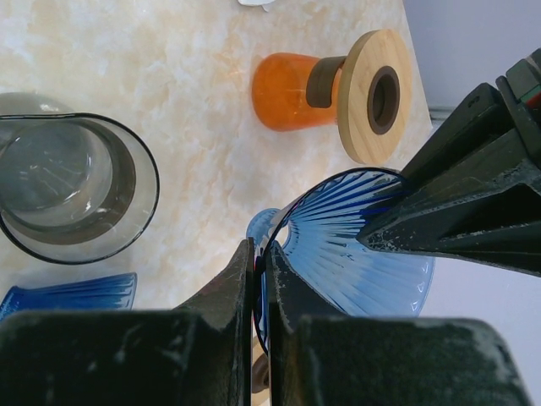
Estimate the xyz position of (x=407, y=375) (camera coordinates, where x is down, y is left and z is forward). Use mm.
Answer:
(16, -13, 30)

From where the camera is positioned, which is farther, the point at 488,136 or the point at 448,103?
the point at 448,103

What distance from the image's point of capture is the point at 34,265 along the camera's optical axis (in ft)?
0.85

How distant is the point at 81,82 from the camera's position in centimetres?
25.4

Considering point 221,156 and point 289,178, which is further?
point 289,178

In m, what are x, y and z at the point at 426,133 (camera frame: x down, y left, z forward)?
(-0.166, -0.358, 0.755)

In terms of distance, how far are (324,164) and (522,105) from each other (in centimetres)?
39.2

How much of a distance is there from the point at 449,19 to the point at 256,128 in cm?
46.6

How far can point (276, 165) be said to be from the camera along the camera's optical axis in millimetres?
428

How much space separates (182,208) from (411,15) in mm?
580

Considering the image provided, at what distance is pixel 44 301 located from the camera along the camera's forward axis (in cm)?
24.7

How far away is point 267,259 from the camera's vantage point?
0.12m

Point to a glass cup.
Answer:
(71,187)

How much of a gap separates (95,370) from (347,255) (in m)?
0.16

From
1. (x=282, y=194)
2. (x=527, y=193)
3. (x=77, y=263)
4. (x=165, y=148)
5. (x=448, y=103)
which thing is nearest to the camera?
(x=527, y=193)

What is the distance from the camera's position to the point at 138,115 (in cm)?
29.0

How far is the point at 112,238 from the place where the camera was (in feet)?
0.58

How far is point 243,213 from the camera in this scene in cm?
40.5
